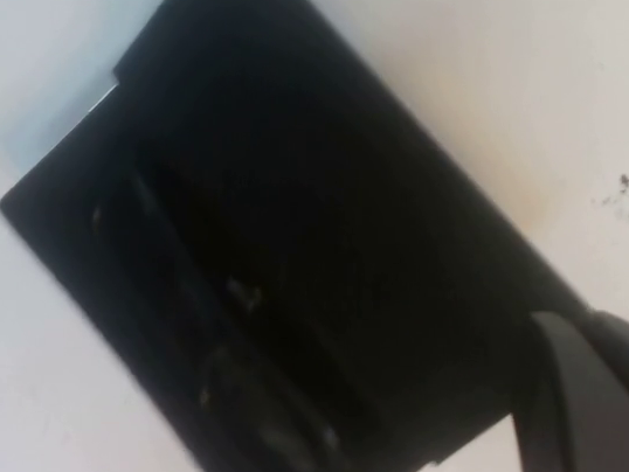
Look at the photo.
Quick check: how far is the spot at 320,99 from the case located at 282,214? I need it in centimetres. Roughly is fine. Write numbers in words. Four centimetres.
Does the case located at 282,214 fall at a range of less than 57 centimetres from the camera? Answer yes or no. Yes.
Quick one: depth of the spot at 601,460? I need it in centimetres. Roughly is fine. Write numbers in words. Seven centimetres.
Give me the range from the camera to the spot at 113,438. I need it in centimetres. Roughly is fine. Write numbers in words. Twenty-eight centimetres.
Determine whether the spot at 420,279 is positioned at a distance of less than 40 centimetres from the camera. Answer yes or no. Yes.
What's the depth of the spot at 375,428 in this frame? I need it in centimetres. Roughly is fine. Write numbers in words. Twenty-two centimetres.
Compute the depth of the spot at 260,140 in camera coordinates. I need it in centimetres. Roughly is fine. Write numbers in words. Twenty-four centimetres.
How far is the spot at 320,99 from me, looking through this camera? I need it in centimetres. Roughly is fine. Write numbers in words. Twenty-three centimetres.
